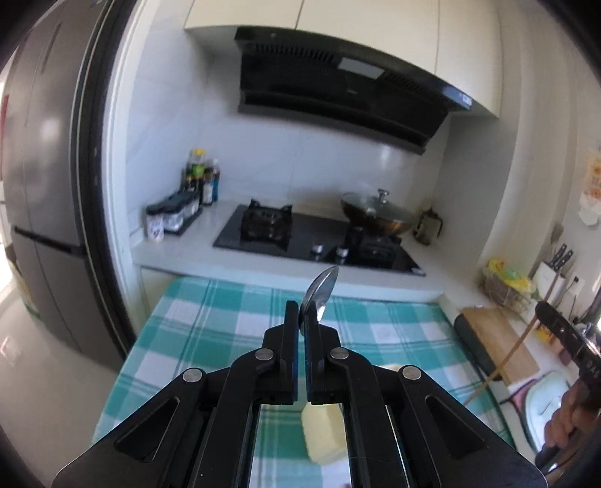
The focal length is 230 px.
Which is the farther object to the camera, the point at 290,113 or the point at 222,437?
the point at 290,113

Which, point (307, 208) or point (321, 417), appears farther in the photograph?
point (307, 208)

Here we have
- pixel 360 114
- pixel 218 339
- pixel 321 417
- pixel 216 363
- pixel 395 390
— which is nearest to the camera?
pixel 395 390

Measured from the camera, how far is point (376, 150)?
3.353 feet

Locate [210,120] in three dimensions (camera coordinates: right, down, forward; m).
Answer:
(-0.412, -0.598, 0.912)

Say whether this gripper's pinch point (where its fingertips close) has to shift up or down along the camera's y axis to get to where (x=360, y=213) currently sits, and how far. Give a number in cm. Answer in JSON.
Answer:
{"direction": "up", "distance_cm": 15.8}

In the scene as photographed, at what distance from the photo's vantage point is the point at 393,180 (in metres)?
1.09

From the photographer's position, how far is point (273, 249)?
736 millimetres

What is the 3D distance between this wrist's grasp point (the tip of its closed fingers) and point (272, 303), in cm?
47.6

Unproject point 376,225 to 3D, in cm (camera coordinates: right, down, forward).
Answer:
(27.0, -8.0, 77.7)

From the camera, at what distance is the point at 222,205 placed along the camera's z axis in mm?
1009

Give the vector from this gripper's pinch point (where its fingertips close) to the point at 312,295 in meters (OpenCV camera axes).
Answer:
(0.008, -0.010, -0.008)

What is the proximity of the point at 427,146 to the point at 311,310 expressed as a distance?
4.118ft

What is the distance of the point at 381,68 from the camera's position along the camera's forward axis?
58.4 cm

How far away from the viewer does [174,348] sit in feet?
1.30

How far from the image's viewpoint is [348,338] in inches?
20.72

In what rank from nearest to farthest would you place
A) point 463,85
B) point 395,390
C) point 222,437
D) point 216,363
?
point 222,437
point 395,390
point 216,363
point 463,85

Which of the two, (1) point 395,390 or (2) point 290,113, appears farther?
(2) point 290,113

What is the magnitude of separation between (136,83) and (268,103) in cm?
56.6

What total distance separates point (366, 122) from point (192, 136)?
0.77 meters

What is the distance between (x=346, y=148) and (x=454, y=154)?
57.9 centimetres

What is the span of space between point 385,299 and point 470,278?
0.47 m

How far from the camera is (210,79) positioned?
81.7 cm

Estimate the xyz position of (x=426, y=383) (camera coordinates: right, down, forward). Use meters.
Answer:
(0.044, 0.046, 0.061)

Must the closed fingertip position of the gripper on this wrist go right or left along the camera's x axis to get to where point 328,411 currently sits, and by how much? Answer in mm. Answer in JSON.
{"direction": "right", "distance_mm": 38}

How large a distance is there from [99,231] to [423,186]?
1.41 meters

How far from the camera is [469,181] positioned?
2.720ft
